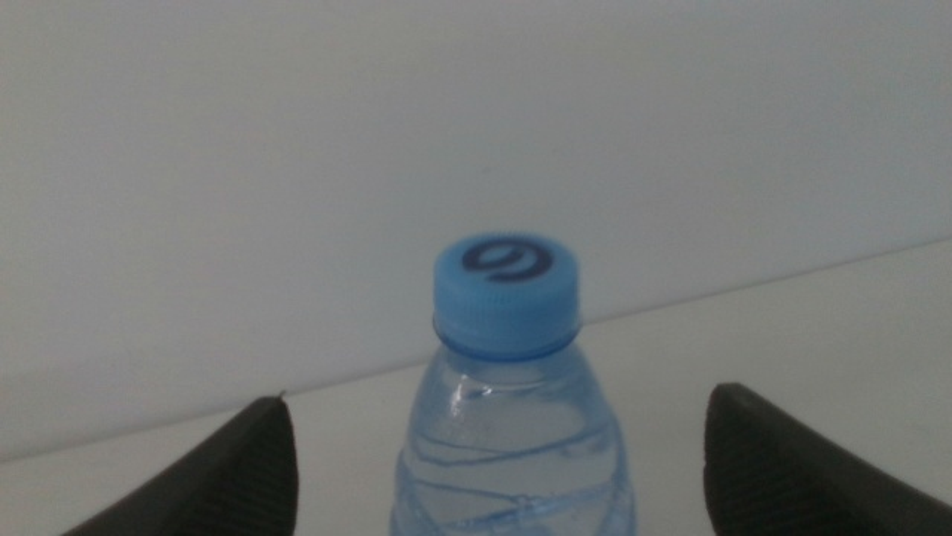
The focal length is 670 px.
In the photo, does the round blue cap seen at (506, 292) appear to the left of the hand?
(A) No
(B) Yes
A
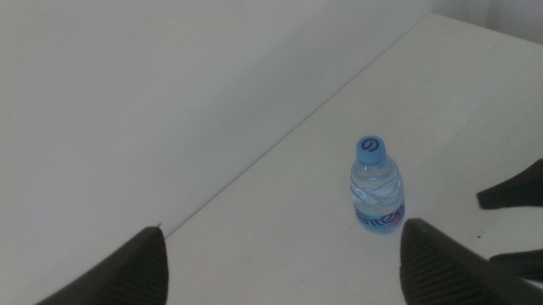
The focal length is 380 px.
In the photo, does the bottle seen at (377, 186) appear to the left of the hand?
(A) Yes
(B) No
B
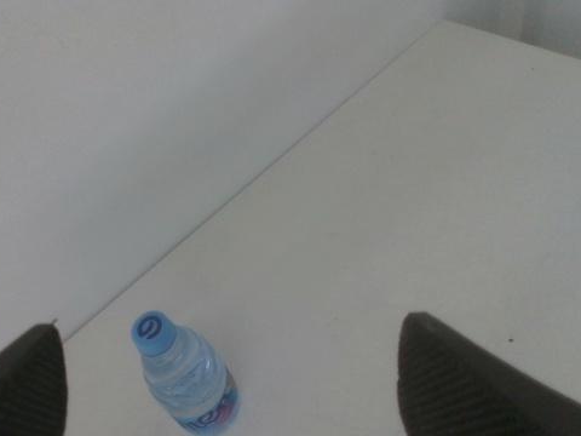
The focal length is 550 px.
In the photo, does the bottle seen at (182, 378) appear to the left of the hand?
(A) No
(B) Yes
B
